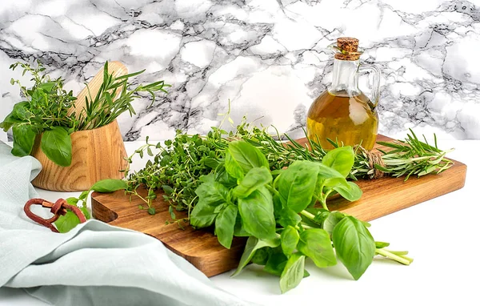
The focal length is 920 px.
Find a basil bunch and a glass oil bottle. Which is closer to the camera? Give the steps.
Basil bunch: pixel (286, 213), depth: about 90.3 cm
Glass oil bottle: pixel (346, 102), depth: about 113.2 cm
Compare the depths: 90.3 < 113.2
Closer to the camera: basil bunch
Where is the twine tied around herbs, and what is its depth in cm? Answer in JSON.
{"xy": [373, 162], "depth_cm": 109.6}
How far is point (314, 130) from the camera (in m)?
1.16
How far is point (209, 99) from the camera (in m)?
1.29
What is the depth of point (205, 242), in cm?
92.9
